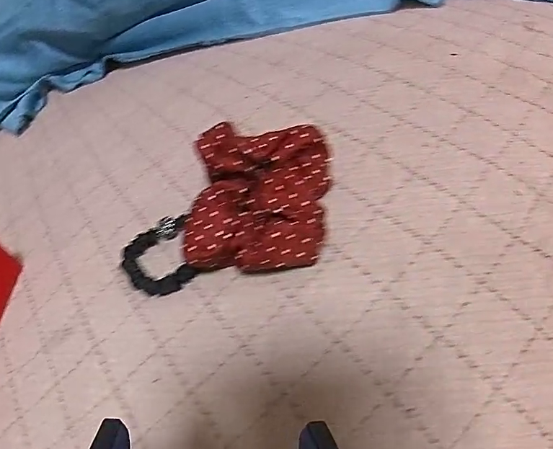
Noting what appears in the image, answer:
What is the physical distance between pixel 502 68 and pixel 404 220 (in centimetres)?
16.3

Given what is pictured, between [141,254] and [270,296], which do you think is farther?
[141,254]

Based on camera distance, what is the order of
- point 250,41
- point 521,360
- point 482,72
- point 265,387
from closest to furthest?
point 521,360 → point 265,387 → point 482,72 → point 250,41

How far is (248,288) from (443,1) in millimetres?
344

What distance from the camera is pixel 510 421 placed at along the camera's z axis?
0.468 feet

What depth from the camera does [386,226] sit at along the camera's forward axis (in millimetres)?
225

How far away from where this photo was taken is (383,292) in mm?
200

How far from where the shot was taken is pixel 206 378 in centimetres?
19.8

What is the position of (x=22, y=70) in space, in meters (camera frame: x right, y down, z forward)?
(-0.348, -0.241, 0.537)

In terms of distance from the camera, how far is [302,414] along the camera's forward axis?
0.172 m

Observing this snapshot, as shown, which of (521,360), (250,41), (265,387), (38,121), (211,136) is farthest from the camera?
(38,121)

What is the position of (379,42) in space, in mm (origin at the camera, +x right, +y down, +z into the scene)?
(90, -156, 347)

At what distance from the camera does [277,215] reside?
219mm

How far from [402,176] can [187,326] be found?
0.475ft

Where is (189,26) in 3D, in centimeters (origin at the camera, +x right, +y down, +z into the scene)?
(-9.1, -23.5, 47.4)

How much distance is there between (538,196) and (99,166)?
1.091 feet

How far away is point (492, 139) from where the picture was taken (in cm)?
24.1

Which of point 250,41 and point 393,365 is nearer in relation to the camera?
point 393,365

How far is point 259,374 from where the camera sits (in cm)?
19.1

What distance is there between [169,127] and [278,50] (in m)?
0.126

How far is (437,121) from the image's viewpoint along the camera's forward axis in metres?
0.265

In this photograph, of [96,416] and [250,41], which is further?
[250,41]

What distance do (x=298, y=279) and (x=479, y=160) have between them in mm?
126
